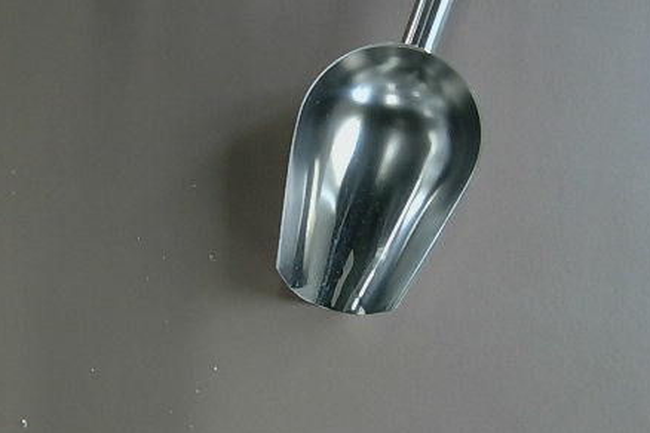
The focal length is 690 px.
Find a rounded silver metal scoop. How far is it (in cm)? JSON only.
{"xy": [386, 141], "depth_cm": 37.1}
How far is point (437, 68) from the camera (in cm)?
35.1
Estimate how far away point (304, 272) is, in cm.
37.9
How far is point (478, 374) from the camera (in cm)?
38.6
